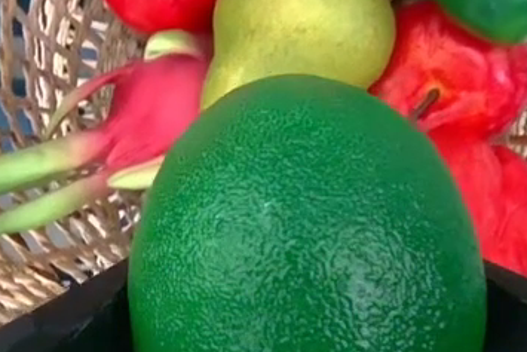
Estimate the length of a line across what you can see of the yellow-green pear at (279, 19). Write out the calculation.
Actual size ≈ 7.7 cm
Edge pixels: (214, 27), (390, 6)
Size in the image = √((390 − 214)² + (27 − 6)²) = 177 px
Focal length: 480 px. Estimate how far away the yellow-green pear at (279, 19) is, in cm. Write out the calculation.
Depth = focal length × actual size / size in the image = 480 × 7.7 / 177 = 20.9 cm
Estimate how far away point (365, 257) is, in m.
0.075
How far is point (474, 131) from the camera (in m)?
0.220
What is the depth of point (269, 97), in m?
0.090
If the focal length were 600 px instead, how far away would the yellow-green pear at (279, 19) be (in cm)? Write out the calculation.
Depth = focal length × actual size / size in the image = 600 × 7.7 / 177 = 26.1 cm
